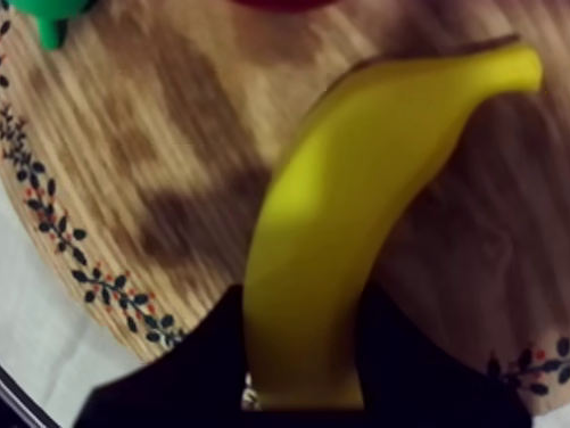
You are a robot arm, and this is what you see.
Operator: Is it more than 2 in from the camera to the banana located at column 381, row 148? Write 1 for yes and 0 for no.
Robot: 1
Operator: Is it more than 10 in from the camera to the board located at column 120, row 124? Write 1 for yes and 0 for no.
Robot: 0
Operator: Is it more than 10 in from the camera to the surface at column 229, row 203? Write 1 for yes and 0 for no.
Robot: 0
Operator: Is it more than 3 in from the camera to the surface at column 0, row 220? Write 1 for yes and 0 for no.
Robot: 1
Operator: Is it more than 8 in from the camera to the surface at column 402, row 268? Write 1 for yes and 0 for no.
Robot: 0
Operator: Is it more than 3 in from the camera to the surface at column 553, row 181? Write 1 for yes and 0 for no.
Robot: 1
